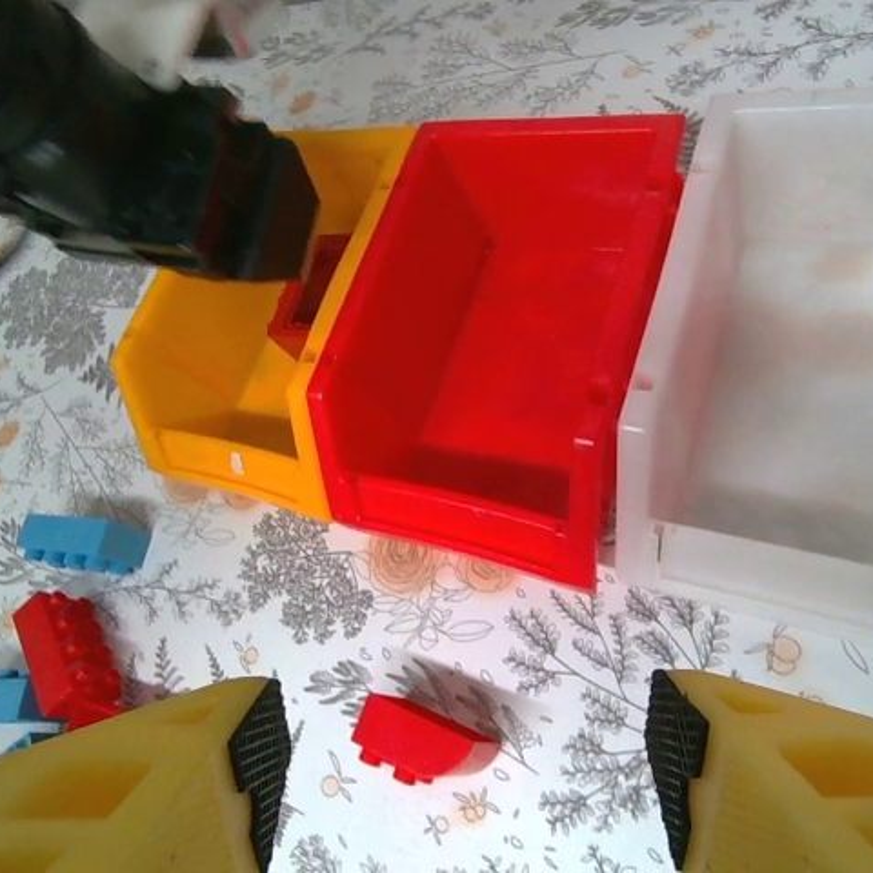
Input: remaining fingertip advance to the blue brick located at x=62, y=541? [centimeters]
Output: 24 cm
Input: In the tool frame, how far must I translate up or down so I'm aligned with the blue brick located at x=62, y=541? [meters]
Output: Down 0.13 m
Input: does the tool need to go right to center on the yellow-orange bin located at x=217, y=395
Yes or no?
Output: No
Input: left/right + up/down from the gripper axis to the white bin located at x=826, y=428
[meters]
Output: Right 0.15 m, then down 0.04 m
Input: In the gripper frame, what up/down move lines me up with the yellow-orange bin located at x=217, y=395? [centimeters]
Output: Down 7 cm
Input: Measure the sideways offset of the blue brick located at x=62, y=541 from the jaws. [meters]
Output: Left 0.21 m
